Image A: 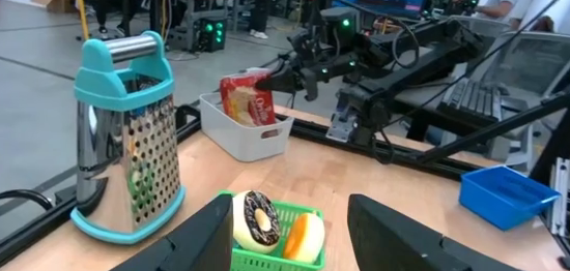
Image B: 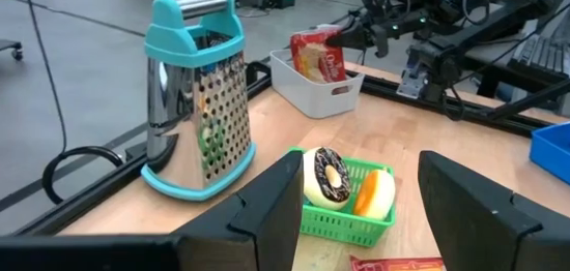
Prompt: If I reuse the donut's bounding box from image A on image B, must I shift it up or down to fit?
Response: up

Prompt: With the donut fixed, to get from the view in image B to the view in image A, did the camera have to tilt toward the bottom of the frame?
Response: no

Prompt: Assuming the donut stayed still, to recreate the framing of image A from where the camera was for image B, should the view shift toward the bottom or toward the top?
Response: toward the top

